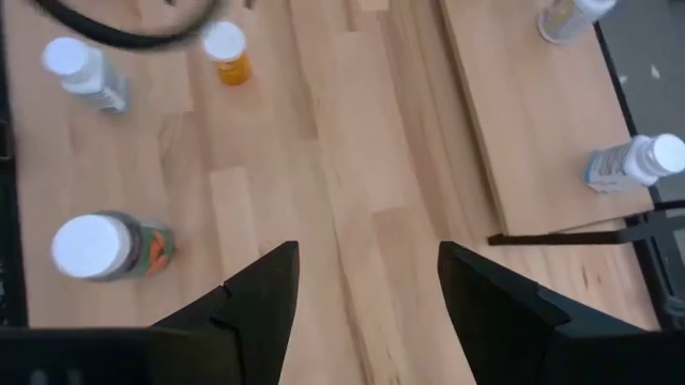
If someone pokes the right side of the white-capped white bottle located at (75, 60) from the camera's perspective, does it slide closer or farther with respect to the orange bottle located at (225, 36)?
farther
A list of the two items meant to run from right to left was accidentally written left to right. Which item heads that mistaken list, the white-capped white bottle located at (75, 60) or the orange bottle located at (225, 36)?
the white-capped white bottle
